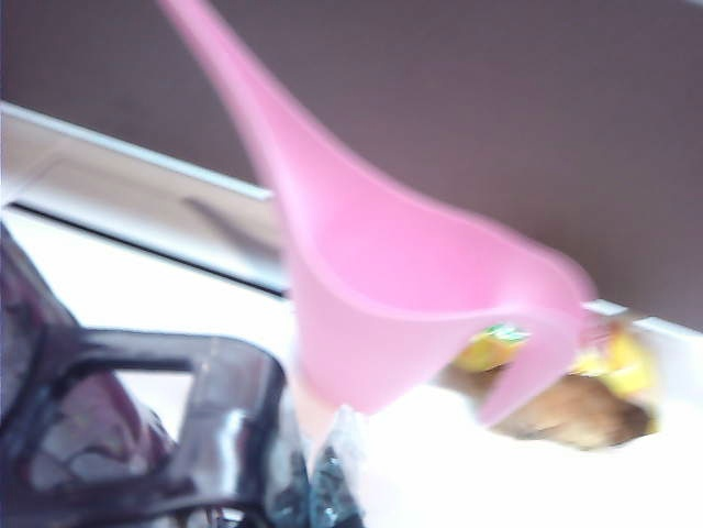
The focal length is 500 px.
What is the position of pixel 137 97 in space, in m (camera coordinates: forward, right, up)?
(0.546, -0.239, 0.179)

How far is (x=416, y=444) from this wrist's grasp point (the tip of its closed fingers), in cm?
36.7

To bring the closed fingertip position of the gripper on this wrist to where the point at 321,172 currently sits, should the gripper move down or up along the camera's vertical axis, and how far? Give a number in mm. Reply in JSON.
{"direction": "up", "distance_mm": 98}

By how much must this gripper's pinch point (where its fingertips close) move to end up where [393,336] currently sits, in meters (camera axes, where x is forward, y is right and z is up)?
(0.211, 0.031, -0.008)

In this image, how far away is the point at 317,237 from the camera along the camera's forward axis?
1.132 feet

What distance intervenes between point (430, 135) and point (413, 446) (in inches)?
11.16

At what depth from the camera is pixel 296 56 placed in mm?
461

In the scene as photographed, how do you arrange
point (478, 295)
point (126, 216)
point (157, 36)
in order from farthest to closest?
point (126, 216) > point (157, 36) > point (478, 295)

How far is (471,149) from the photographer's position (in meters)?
0.47

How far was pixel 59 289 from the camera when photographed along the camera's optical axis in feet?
1.54

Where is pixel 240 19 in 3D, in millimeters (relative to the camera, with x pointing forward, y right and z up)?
(450, -105, 217)

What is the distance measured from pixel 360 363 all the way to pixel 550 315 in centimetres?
13.2

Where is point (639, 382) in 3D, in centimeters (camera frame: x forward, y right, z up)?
(46.6, 26.2, -11.1)

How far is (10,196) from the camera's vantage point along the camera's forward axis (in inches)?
21.03

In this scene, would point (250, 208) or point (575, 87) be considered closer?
point (575, 87)

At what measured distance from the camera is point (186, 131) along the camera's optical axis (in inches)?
22.27

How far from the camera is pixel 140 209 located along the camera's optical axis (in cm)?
56.1

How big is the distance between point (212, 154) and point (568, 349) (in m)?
0.44

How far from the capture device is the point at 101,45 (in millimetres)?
508

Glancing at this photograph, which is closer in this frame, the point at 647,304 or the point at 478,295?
the point at 478,295

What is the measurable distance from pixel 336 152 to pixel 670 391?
453 millimetres

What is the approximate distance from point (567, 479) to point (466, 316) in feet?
0.84

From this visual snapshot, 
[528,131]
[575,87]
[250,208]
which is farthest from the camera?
[250,208]

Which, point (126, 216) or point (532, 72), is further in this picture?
point (126, 216)

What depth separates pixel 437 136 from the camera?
0.47 m

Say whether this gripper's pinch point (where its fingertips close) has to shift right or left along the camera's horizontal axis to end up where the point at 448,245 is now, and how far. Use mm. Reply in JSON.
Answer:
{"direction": "right", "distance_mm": 77}

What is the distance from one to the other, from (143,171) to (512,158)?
425 mm
